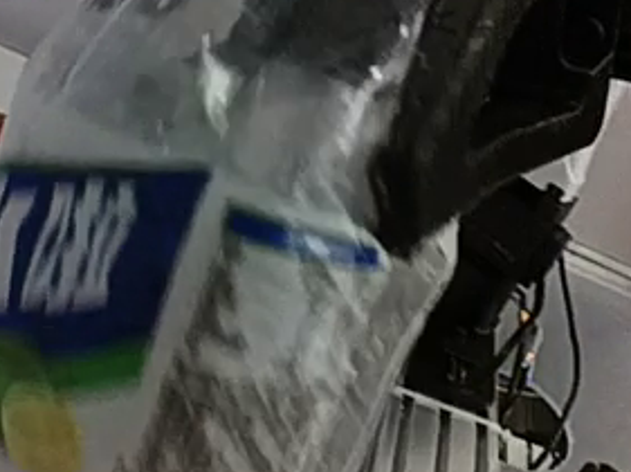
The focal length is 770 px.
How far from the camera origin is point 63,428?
87 millimetres

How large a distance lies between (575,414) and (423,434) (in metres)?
0.160

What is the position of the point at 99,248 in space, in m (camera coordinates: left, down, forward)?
(0.025, 0.002, 0.086)

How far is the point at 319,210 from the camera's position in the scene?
0.085 m

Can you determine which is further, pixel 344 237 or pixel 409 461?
pixel 409 461

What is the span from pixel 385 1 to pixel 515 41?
0.048 metres

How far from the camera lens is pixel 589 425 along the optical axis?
0.587m

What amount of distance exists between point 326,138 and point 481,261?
479 millimetres

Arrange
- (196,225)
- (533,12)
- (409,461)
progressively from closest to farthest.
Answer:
(196,225), (533,12), (409,461)

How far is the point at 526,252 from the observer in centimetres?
52.4

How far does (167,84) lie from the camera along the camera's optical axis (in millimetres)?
87

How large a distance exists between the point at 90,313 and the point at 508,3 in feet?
0.219

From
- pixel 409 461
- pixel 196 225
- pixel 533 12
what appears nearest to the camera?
pixel 196 225

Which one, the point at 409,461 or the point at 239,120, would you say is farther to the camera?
the point at 409,461

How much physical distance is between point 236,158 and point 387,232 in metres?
0.021

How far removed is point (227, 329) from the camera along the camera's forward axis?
0.274 ft

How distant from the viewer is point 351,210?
8.7 centimetres

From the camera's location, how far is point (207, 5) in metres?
0.090

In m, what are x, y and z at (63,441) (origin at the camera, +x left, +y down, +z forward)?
(0.030, 0.026, 0.088)

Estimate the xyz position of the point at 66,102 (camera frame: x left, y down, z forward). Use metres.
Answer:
(0.031, -0.016, 0.091)

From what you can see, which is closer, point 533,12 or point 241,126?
point 241,126

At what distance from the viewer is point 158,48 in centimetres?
8.9
